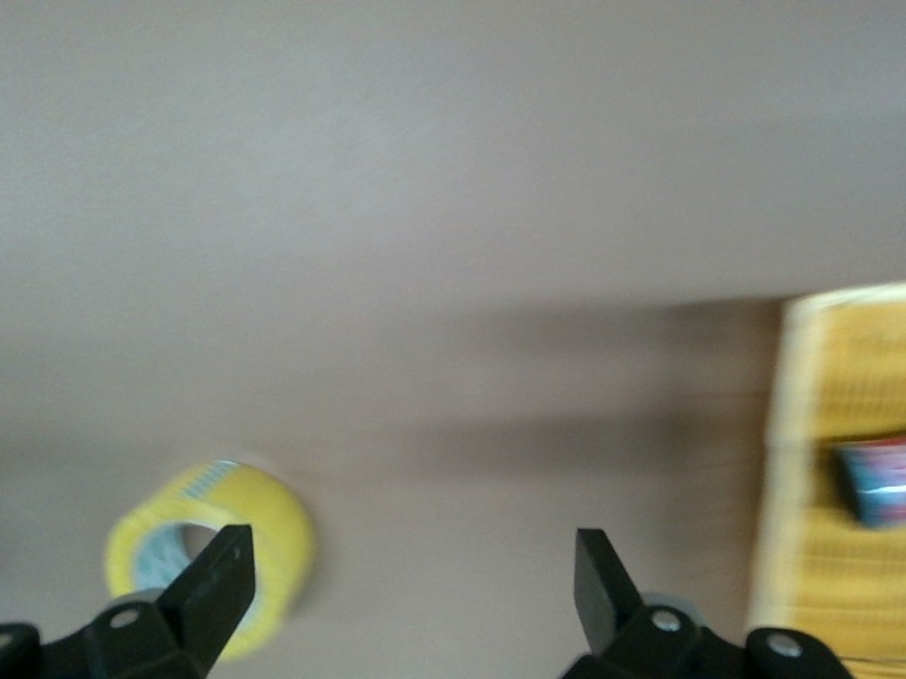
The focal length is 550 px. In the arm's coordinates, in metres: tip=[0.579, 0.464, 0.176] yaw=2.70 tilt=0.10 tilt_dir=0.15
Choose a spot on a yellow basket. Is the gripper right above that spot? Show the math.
Yellow basket: pixel (828, 573)
Where the gripper would land: (460, 388)
Error right in the image ≈ 0.228 m
Error up in the image ≈ -0.115 m
Image right, in the arm's axes = (cos(yaw), sin(yaw)) = (cos(2.70), sin(2.70)) = (-0.904, 0.427)
Image up, in the arm's axes = (-sin(yaw), cos(yaw)) = (-0.427, -0.904)
Move = error right · image right + error up · image up = 0.228 · (-0.904, 0.427) + (-0.115) · (-0.427, -0.904) = (-0.157, 0.201) m
Goal = tip + move = (0.579, 0.464) + (-0.157, 0.201) = (0.422, 0.665) m
Length of the move = √((-0.157)² + 0.201²) = 0.255 m
Lined up (within 0.02 m)? 0.255 ≥ 0.02, so no
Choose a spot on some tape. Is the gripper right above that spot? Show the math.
Tape: pixel (218, 494)
Where the gripper would land: (460, 388)
Error right in the image ≈ -0.142 m
Error up in the image ≈ -0.056 m
Image right, in the arm's axes = (cos(yaw), sin(yaw)) = (cos(2.70), sin(2.70)) = (-0.904, 0.427)
Image up, in the arm's axes = (-sin(yaw), cos(yaw)) = (-0.427, -0.904)
Move = error right · image right + error up · image up = -0.142 · (-0.904, 0.427) + (-0.056) · (-0.427, -0.904) = (0.152, -0.010) m
Goal = tip + move = (0.579, 0.464) + (0.152, -0.010) = (0.731, 0.454) m
Length of the move = √(0.152² + (-0.010)²) = 0.152 m
Lined up (within 0.02 m)? 0.152 ≥ 0.02, so no
